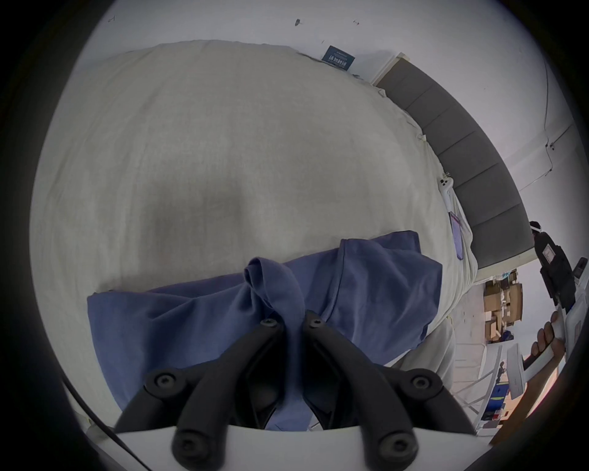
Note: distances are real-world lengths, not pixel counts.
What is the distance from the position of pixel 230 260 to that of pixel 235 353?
104mm

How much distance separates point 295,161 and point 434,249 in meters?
0.364

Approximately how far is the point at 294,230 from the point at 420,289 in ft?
0.557

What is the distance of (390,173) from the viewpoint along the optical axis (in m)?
0.328

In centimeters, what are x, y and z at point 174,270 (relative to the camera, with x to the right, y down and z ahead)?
(-10.8, 3.1, 12.9)

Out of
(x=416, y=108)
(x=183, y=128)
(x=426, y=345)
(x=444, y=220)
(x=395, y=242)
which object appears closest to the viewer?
(x=183, y=128)

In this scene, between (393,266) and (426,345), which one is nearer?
(393,266)

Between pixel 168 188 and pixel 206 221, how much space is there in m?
0.058

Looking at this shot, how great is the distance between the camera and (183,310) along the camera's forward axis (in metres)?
0.113

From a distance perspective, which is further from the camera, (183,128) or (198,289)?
(183,128)

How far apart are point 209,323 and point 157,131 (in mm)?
239

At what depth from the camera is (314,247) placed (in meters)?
0.197

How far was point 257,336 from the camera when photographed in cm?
7.6

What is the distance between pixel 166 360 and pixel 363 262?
21.7cm

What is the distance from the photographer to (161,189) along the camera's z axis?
14.2 cm

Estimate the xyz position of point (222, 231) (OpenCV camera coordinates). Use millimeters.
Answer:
(-70, -4, 159)

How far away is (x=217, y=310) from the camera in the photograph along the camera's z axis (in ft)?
0.395

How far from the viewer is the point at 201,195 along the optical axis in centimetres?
15.9

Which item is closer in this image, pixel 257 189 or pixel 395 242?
pixel 257 189

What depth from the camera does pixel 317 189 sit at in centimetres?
22.5

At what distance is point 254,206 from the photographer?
0.181 meters

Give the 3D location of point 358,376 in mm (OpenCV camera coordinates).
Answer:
(23, 51, 47)

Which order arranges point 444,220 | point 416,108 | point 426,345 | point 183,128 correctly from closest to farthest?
point 183,128
point 426,345
point 444,220
point 416,108
